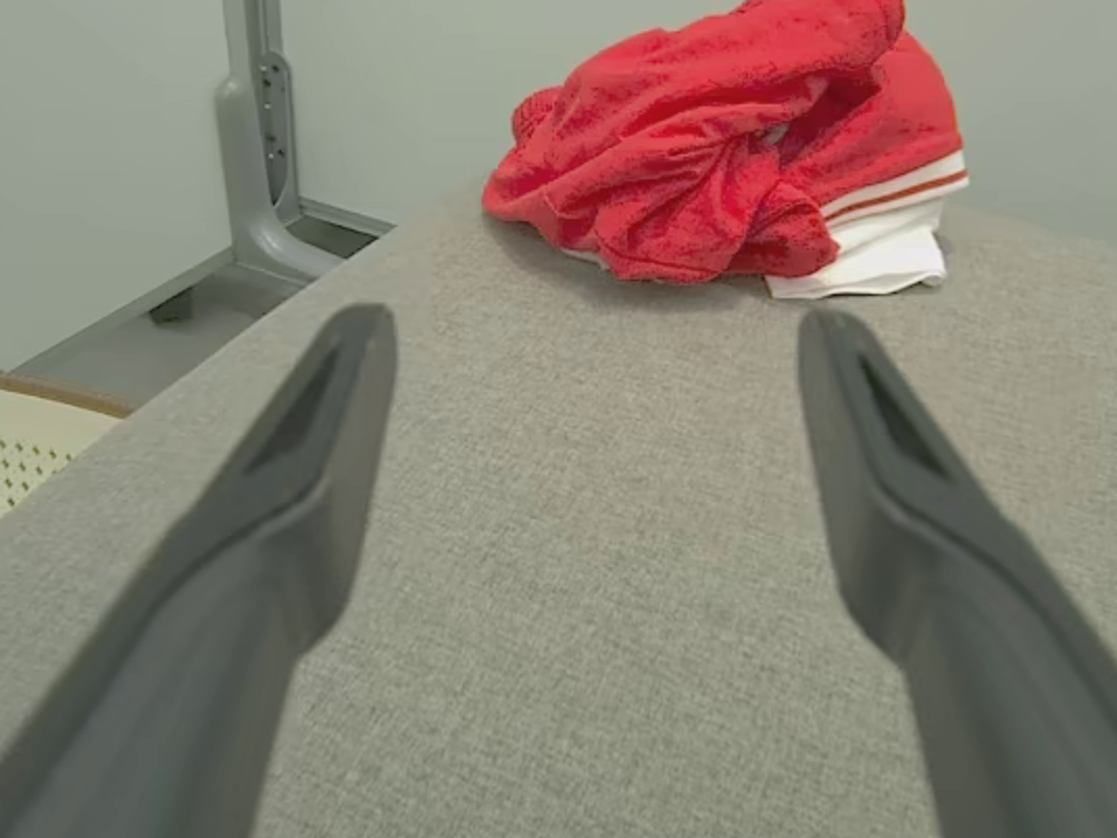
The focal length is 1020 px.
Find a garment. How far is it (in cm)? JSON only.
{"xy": [755, 124], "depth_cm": 39.1}
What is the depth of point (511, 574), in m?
0.285
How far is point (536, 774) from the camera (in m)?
0.238
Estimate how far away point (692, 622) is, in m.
0.272
